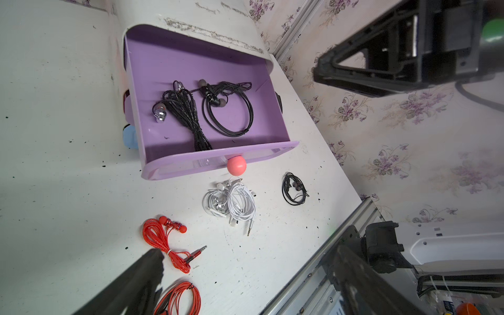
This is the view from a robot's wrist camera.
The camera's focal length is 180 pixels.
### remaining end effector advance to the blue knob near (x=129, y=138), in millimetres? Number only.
204

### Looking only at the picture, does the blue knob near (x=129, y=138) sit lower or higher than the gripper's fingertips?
Higher.

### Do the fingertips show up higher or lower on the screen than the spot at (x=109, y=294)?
Higher.

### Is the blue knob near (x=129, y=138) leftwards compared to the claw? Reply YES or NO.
YES.

